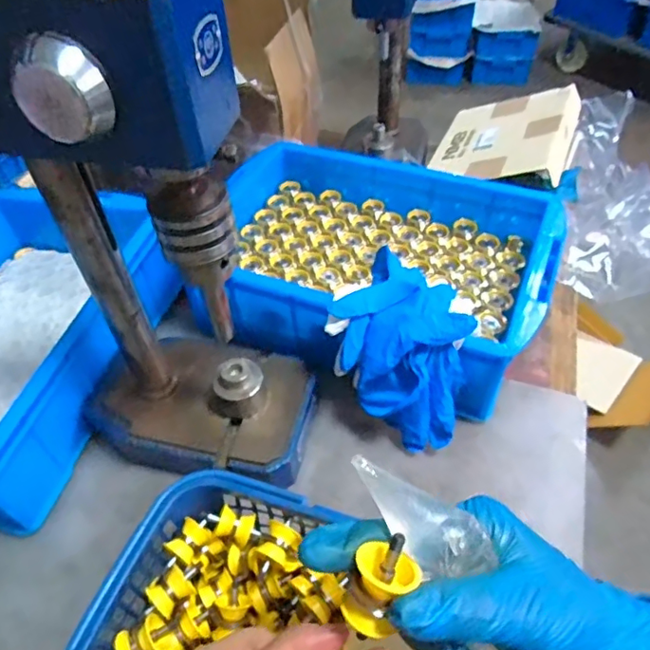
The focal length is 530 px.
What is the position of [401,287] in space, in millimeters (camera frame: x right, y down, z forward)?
(64, -30, 446)

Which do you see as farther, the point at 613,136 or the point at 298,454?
the point at 613,136

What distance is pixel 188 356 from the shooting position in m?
0.500

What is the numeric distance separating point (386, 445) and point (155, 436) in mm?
210

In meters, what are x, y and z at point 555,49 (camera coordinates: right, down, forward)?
(0.887, -1.058, 2.099)

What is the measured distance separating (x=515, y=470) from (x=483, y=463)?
0.029 metres

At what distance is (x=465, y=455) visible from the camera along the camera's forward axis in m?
0.483

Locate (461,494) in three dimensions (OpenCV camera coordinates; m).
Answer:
(0.122, 0.152, 0.472)

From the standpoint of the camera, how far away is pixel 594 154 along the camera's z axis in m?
0.802

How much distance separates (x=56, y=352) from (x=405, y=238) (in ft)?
1.214

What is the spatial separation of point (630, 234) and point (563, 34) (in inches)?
68.54

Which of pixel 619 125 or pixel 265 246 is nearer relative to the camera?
pixel 265 246

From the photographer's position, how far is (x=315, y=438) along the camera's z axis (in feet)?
1.652

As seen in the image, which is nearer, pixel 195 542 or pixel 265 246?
pixel 195 542

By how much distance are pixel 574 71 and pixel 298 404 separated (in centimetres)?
219.1

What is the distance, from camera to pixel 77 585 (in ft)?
1.376

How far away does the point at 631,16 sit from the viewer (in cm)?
183.0

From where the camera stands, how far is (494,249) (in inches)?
22.86

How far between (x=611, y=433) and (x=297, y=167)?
0.866 metres

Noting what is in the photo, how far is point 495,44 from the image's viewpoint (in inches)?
79.82

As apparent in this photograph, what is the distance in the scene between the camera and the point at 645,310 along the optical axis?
130.2 centimetres

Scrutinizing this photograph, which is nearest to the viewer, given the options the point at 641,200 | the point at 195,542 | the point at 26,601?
the point at 195,542

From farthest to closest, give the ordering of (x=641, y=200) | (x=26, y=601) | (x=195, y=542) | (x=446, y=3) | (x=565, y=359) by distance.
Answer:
(x=446, y=3) → (x=641, y=200) → (x=565, y=359) → (x=26, y=601) → (x=195, y=542)
